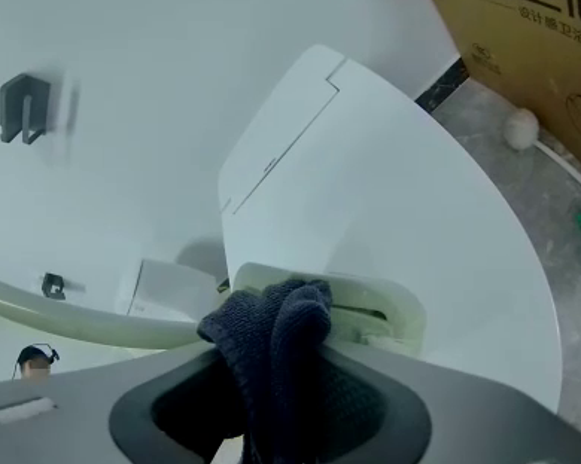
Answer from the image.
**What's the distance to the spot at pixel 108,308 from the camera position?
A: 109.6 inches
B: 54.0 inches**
B

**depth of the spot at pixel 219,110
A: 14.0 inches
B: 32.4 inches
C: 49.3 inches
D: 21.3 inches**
D

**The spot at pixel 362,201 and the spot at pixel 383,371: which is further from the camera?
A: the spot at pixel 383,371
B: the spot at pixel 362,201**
B

